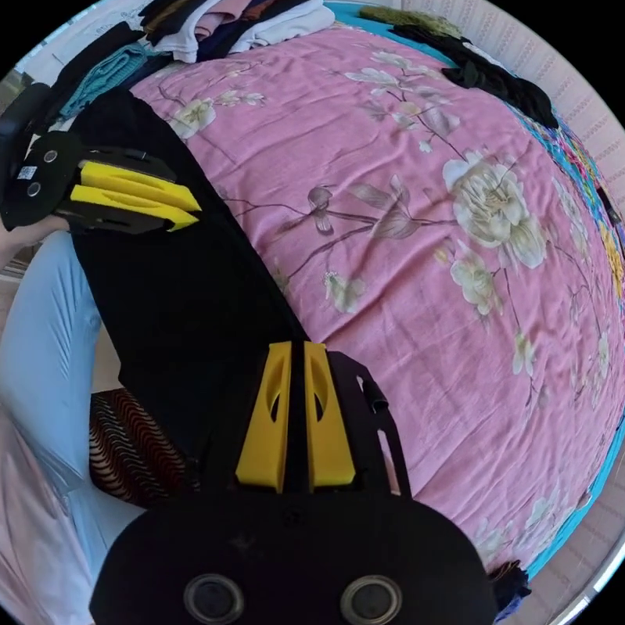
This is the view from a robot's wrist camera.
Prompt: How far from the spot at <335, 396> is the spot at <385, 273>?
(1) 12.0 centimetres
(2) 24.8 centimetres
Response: 1

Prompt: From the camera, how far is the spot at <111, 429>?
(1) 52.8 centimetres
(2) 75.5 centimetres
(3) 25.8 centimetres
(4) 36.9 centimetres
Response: 3

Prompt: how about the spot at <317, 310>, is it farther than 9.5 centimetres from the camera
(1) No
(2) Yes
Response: 2

